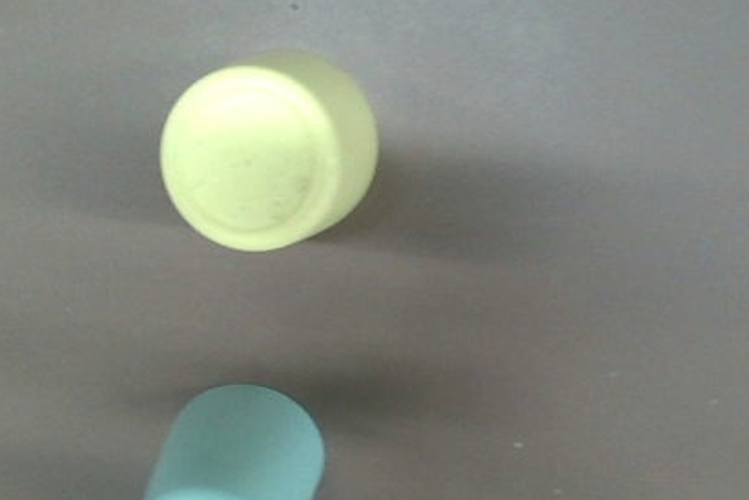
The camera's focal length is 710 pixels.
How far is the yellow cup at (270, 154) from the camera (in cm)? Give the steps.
Physical span: about 5.6 cm
Endpoints: (233, 64), (305, 238)
Span in the image = sqrt((305 - 233)^2 + (238 - 64)^2) = 188 px
Distance from the camera = focal length * physical span / span in the image = 710 * 5.6 / 188 = 21.1 cm
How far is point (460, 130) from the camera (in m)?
0.290
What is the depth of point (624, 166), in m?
0.292
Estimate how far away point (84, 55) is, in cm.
28.7
